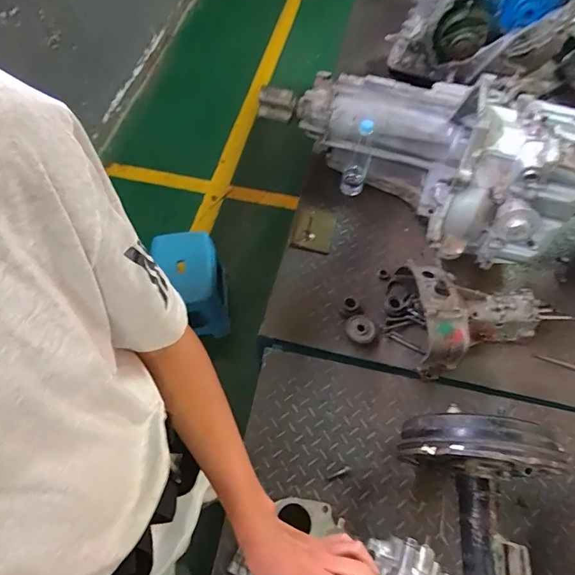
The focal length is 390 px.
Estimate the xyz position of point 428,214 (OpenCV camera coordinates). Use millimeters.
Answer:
(381, -196, 1078)

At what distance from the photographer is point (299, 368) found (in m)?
0.904

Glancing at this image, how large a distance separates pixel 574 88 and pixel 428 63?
0.508 m

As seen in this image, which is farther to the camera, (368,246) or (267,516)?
(368,246)

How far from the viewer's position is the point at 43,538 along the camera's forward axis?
0.991 feet

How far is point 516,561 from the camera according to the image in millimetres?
597

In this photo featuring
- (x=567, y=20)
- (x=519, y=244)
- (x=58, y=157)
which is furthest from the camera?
(x=567, y=20)

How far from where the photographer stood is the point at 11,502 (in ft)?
0.879

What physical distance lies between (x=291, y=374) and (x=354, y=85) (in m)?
0.745

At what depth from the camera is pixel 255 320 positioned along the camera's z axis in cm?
185.9

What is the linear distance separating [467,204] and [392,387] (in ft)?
1.393

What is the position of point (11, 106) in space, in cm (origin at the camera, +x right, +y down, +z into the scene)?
(-15.5, -10.1, 22.5)

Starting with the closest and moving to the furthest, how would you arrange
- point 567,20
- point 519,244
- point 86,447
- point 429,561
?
point 86,447 < point 429,561 < point 519,244 < point 567,20

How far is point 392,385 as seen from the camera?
2.925 feet

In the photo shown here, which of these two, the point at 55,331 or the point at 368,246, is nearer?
the point at 55,331

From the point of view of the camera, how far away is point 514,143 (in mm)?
761

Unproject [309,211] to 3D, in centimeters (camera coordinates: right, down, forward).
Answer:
(6.0, -20.3, 107.5)

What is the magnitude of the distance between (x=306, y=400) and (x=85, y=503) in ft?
1.923

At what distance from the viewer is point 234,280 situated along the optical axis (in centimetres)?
191.2

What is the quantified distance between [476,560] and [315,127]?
1015mm

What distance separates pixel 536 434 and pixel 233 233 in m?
1.582

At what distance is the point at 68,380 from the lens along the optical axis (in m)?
0.290

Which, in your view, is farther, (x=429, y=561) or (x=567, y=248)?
(x=567, y=248)
